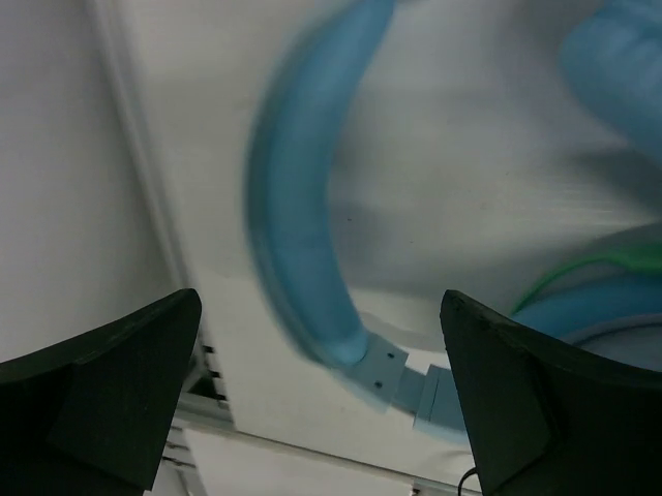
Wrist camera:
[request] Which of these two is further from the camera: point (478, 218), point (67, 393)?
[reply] point (478, 218)
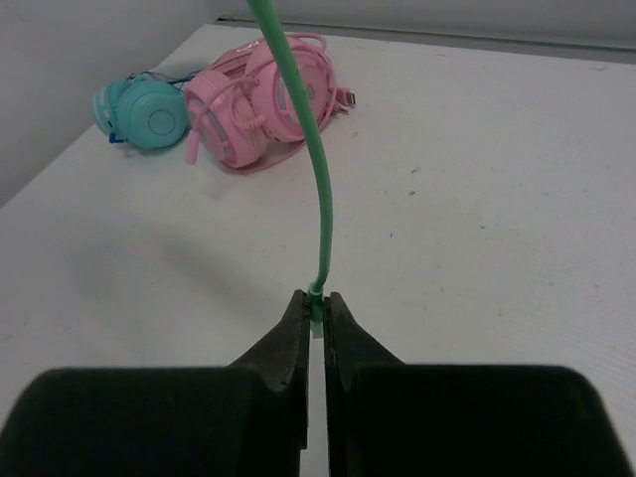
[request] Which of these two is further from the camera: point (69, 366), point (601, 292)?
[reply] point (69, 366)
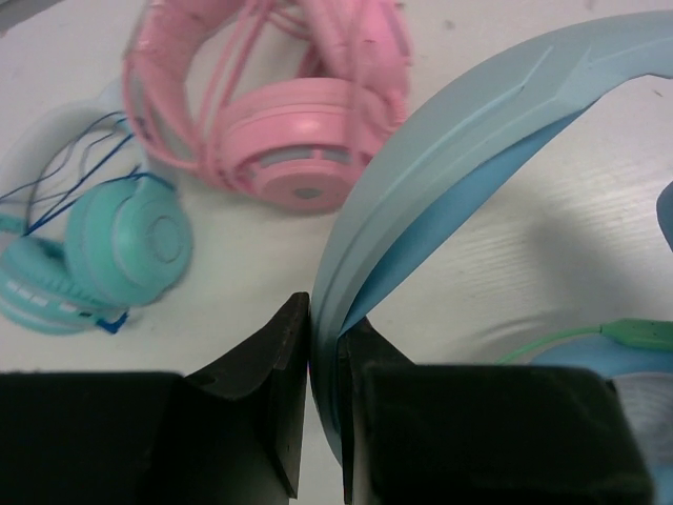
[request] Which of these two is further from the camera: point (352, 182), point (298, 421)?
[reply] point (352, 182)
